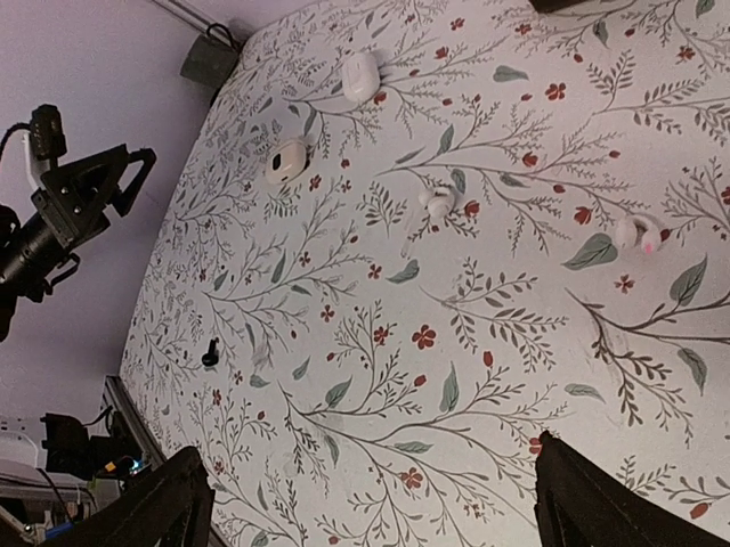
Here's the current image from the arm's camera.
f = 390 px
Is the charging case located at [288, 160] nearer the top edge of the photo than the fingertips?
yes
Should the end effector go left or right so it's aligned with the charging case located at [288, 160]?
left
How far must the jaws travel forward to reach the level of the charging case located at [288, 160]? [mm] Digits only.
330
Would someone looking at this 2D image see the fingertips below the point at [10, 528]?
no
